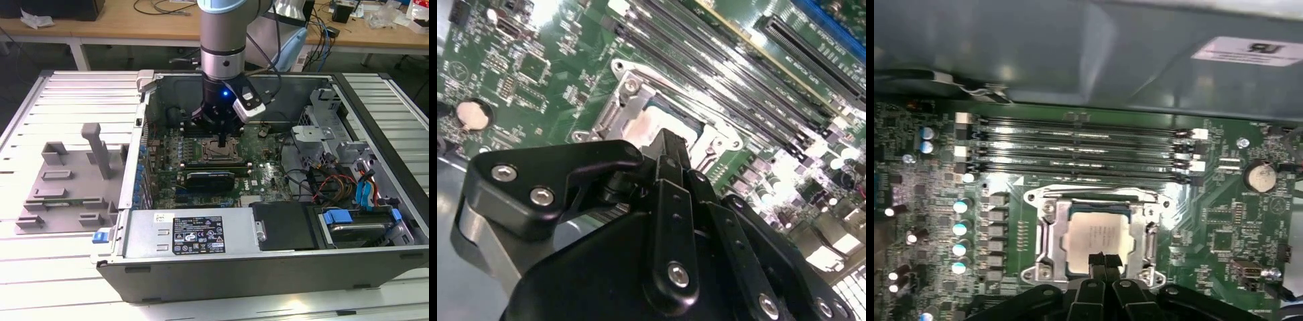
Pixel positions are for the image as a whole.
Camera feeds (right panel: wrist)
Measured from the camera, the round coin battery seen at column 1260, row 175 is 18.6 centimetres away.
The cpu seen at column 1100, row 238 has a depth from the camera of 18.1 centimetres.
The square metal-framed socket seen at column 1049, row 241 has a depth from the camera of 18.1 centimetres.
The motherboard seen at column 1222, row 230 is at a depth of 19.4 centimetres.
Out of the spot at column 1025, row 164 and the spot at column 1120, row 27, closest to the camera is the spot at column 1120, row 27.
In camera coordinates, the spot at column 990, row 193 has a depth of 18.2 centimetres.
The z-distance from the camera to the spot at column 976, row 165 is 17.0 centimetres.
Seen from the camera, the spot at column 1215, row 140 lies at a depth of 18.9 centimetres.
